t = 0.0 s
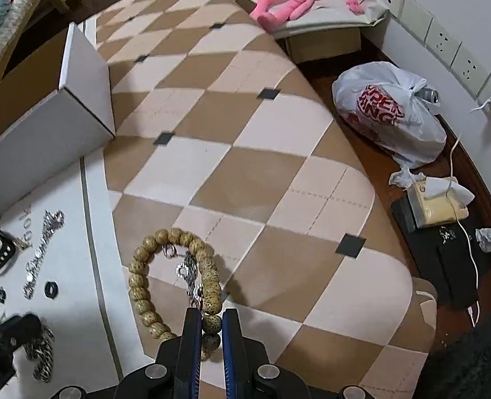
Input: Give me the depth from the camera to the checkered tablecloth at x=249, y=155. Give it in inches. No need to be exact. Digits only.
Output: 7
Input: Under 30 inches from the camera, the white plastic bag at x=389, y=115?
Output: yes
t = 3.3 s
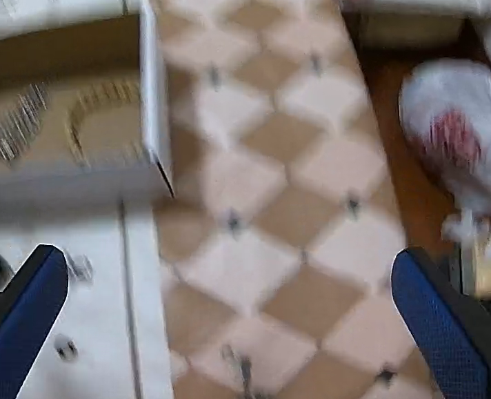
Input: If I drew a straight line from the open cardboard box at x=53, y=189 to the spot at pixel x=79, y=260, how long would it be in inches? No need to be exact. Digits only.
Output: 2
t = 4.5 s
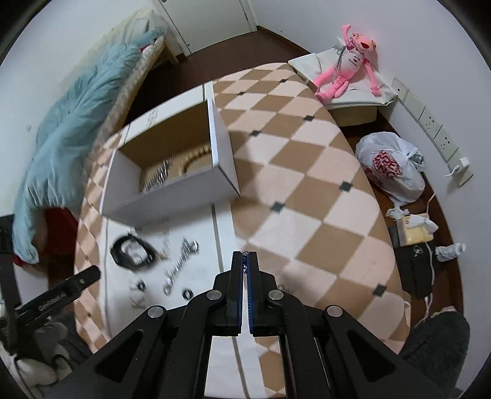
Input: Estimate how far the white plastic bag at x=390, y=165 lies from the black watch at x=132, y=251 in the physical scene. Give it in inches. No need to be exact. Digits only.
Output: 26
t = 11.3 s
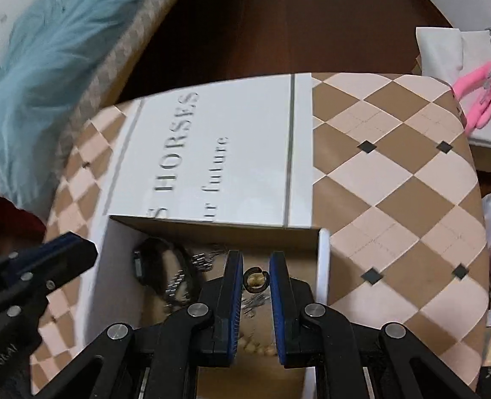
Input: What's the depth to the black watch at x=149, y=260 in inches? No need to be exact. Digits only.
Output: 9
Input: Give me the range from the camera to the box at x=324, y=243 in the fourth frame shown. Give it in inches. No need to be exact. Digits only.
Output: 6
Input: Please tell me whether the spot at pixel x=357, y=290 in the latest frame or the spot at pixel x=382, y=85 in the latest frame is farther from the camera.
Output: spot at pixel x=382, y=85 in the latest frame
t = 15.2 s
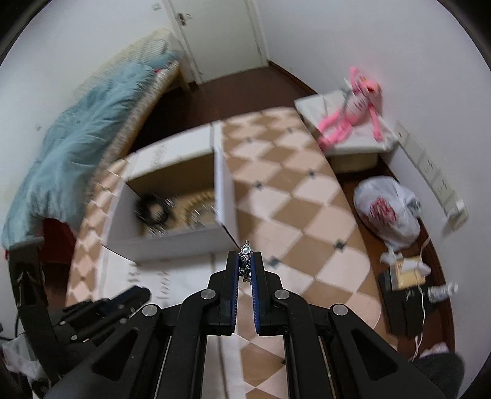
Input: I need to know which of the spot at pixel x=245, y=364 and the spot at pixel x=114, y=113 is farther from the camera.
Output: spot at pixel x=114, y=113
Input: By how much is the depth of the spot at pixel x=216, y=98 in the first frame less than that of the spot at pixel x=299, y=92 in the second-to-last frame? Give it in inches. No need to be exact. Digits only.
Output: 3
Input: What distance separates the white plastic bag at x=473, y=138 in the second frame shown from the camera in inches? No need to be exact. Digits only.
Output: 23
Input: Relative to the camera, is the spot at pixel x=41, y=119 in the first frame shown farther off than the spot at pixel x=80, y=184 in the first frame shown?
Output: no
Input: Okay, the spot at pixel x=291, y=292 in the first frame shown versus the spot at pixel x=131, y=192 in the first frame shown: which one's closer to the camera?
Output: spot at pixel x=291, y=292 in the first frame shown
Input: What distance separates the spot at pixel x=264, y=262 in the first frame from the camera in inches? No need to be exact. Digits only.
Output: 6
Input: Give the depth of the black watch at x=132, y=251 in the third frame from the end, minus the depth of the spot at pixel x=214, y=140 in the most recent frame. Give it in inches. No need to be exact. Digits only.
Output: -5
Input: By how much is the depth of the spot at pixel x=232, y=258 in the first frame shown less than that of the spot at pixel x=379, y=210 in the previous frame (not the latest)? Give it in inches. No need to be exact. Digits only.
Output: 2
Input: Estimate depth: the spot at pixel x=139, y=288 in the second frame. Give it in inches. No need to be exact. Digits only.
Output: 11
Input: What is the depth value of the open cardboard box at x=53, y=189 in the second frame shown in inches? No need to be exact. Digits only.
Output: 10
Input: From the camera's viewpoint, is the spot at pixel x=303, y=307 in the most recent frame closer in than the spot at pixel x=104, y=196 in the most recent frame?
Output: yes
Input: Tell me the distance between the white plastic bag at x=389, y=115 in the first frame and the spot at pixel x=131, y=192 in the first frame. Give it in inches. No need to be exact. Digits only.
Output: 21
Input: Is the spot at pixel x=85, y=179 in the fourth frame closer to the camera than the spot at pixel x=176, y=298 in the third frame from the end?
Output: no
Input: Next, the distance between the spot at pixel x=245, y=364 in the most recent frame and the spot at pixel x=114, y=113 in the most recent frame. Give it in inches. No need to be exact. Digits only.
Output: 36
